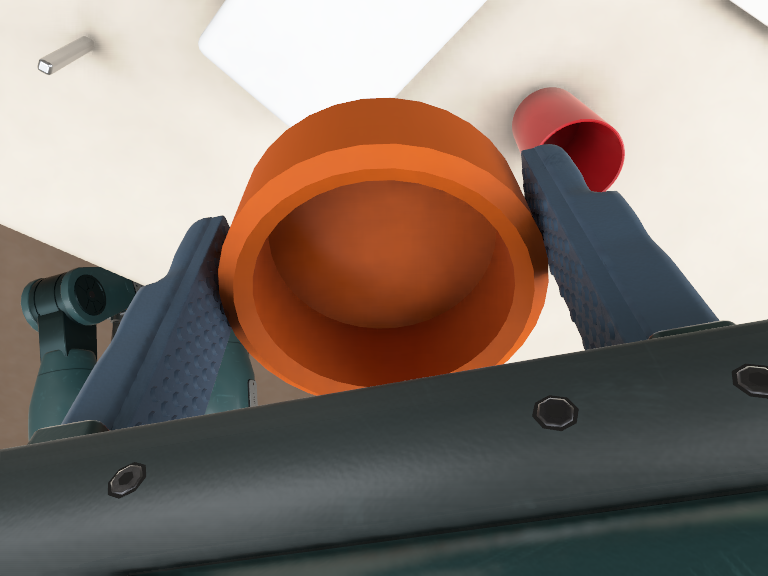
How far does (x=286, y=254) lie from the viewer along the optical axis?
156 millimetres

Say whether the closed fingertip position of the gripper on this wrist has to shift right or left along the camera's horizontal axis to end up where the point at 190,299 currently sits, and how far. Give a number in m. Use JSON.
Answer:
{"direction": "left", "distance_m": 0.041}

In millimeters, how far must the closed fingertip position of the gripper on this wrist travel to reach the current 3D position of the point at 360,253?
12

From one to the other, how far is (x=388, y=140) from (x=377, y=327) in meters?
0.07

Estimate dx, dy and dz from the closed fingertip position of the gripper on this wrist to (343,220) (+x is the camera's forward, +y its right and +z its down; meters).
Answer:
(-0.002, -0.009, 0.002)

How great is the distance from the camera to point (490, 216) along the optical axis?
0.12 m

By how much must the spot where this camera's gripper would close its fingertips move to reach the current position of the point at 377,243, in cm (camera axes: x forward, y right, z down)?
(0.3, 0.0, 0.8)

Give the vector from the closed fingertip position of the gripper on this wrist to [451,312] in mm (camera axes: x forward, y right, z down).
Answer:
(16, 23, 28)

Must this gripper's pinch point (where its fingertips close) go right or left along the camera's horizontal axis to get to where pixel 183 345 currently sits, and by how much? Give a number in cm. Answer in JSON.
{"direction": "left", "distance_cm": 4.0}

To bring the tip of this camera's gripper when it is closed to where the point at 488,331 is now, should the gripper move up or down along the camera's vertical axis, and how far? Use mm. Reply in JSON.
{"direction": "down", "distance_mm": 32}

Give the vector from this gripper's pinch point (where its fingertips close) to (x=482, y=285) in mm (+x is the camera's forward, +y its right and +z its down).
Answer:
(9, 31, 20)

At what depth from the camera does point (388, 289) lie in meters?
0.16

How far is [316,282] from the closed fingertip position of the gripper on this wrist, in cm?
2.8

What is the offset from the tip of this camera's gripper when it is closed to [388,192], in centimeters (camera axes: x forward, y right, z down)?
(-0.7, 0.3, -0.5)

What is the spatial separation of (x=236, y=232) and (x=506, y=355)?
2.95 inches

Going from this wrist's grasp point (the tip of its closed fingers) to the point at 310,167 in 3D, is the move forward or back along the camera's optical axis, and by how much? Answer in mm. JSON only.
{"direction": "back", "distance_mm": 40}

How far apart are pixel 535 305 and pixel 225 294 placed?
75mm

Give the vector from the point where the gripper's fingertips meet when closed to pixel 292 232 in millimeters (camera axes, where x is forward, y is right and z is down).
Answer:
(0, -23, 5)

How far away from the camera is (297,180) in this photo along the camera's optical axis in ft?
0.37

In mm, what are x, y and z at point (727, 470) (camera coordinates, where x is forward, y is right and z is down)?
(50, 31, 17)
